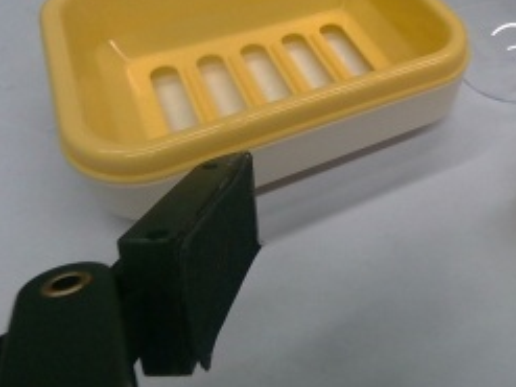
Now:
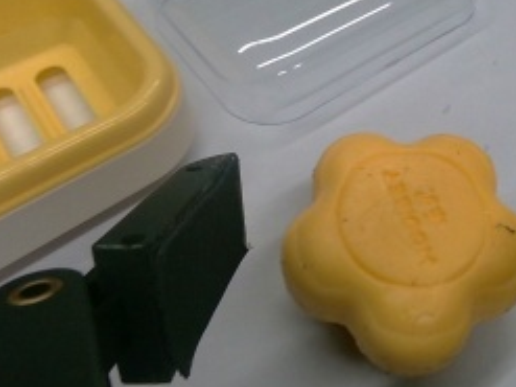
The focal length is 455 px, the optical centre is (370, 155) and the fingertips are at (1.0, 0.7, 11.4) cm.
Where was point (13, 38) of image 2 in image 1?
out of view
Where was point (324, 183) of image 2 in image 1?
out of view
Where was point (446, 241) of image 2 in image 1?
out of view
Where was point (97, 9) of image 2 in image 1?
out of view
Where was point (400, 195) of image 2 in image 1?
out of view
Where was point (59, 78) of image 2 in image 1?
[332, 34]
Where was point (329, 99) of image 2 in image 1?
out of view
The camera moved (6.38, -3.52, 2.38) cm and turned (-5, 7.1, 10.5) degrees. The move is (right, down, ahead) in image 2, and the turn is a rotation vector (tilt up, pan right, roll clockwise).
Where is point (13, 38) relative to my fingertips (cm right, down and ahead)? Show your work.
Same point in image 1: out of view, so can't triangulate
Estimated depth ≈ 16.1 cm
Right of the camera ≈ -12.8 cm
Down from the camera ≈ -4.2 cm
Offset = (right, down, depth) − fingertips = (-12.8, -4.2, 16.1) − (1.0, 0.7, 11.4) = (-13.8, -4.9, 4.7) cm
Between the fingers? no
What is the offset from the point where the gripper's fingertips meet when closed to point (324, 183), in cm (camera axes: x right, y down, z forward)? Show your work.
Same point in image 1: out of view, so can't triangulate
Estimated depth ≈ 11.9 cm
Right of the camera = (x − centre x) × depth / focal length = (324 − 370) × 11.9 / 455 = -1.2 cm
Down from the camera = (y − centre y) × depth / focal length = (183 − 155) × 11.9 / 455 = 0.7 cm
Offset = (right, down, depth) − fingertips = (-1.2, 0.7, 11.9) − (1.0, 0.7, 11.4) = (-2.2, 0.0, 0.5) cm
Between the fingers? maybe
